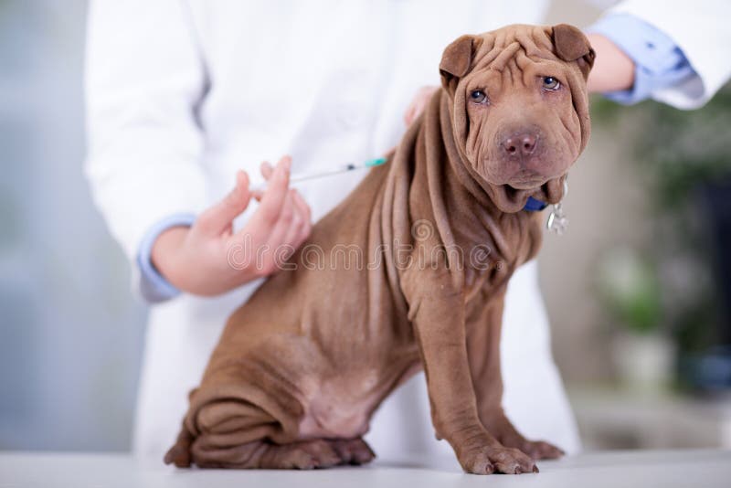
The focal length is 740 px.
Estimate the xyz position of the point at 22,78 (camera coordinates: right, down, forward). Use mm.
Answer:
(-1272, -615, 2742)

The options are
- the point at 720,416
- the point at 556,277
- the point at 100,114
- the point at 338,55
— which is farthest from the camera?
the point at 556,277

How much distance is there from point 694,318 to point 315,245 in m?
2.28

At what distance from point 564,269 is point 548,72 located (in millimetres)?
2186

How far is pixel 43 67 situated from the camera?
2770 millimetres

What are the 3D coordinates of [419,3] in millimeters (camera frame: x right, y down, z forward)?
(71, -315, 966)

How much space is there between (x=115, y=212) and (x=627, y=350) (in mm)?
2091

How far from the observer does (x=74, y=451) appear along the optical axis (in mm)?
2711

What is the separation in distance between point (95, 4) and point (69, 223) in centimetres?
172

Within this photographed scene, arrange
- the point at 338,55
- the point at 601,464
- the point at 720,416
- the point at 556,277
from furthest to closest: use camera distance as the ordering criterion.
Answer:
the point at 556,277 → the point at 720,416 → the point at 338,55 → the point at 601,464

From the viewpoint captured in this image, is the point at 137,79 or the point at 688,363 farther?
the point at 688,363

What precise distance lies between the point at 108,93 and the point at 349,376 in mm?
640

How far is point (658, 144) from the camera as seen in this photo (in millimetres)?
2898

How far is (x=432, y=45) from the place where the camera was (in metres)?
0.91

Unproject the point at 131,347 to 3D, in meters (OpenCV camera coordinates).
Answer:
(-0.90, 0.40, 2.84)

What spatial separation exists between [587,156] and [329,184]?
185 centimetres

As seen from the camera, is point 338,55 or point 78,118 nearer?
point 338,55

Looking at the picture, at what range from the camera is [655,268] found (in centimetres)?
285

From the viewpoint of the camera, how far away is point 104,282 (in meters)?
2.81

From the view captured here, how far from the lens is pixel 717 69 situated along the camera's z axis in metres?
0.97

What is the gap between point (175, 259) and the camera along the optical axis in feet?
3.38

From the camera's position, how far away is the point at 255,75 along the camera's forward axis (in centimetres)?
109

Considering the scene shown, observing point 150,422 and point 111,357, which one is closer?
point 150,422
